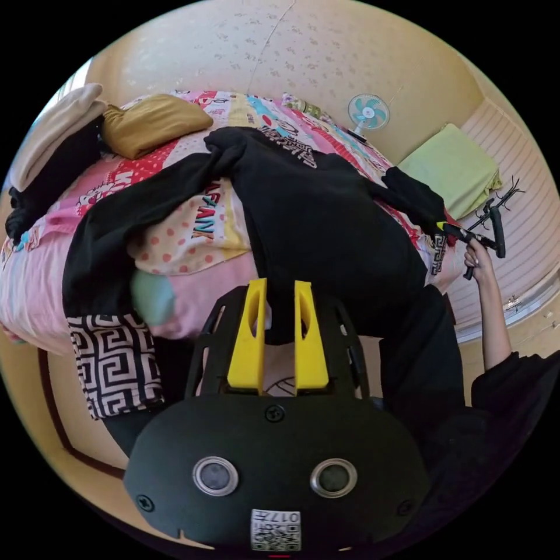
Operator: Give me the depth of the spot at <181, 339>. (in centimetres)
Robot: 20.3 cm.
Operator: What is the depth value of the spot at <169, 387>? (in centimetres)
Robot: 14.5 cm.
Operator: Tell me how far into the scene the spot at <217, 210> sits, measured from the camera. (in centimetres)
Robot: 19.8 cm.
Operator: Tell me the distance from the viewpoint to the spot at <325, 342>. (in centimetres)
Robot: 7.8 cm.
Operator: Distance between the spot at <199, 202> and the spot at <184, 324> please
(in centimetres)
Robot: 16.3 cm.
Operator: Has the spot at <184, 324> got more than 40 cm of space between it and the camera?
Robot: Nope.
